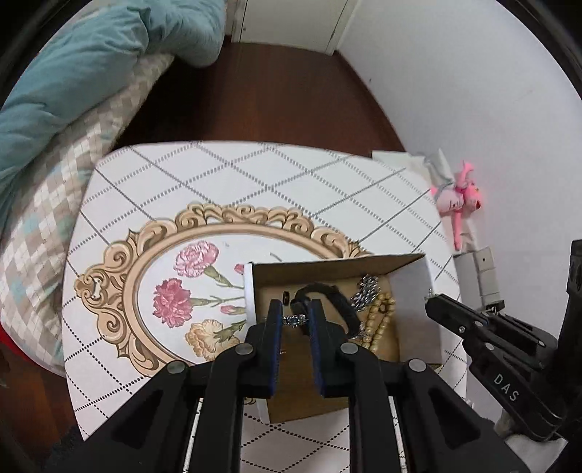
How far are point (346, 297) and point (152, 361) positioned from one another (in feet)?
0.712

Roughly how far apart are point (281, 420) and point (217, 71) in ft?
5.209

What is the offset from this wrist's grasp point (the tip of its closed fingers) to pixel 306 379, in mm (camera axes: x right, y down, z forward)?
(14, 99, 67)

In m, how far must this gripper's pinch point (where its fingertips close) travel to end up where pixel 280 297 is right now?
0.092

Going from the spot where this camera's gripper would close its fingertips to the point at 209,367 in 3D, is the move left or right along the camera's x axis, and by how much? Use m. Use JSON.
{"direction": "left", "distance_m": 0.032}

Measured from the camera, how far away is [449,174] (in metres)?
0.655

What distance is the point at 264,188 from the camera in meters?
0.263

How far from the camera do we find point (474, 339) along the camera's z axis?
0.101 m

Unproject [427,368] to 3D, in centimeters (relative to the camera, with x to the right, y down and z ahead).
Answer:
(4.9, 4.4, 6.1)

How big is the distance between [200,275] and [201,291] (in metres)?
0.017

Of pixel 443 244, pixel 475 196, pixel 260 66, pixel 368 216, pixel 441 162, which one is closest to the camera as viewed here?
pixel 368 216

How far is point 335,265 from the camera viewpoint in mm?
187

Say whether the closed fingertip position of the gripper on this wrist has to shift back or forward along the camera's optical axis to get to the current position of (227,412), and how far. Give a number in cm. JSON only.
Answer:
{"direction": "back", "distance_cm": 8.2}

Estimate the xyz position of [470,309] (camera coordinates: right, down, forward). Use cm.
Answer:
(13.4, 4.7, 12.4)

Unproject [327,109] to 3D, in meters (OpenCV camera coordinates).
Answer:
(0.195, -0.781, 1.080)

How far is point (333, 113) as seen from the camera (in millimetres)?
1078

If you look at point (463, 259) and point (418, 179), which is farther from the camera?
point (463, 259)

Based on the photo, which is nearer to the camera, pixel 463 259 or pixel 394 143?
pixel 463 259

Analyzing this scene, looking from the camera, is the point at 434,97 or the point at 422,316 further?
the point at 434,97

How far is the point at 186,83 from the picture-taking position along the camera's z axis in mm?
924

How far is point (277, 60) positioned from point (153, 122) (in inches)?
41.77

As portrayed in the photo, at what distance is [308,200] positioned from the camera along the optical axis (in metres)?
0.272

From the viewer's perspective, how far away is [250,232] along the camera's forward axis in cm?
24.0

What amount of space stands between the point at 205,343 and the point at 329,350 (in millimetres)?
155

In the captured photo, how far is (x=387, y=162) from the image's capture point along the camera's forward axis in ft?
2.289

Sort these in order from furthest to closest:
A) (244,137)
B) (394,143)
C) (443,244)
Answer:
(394,143) → (244,137) → (443,244)

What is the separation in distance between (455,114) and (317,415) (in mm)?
1047
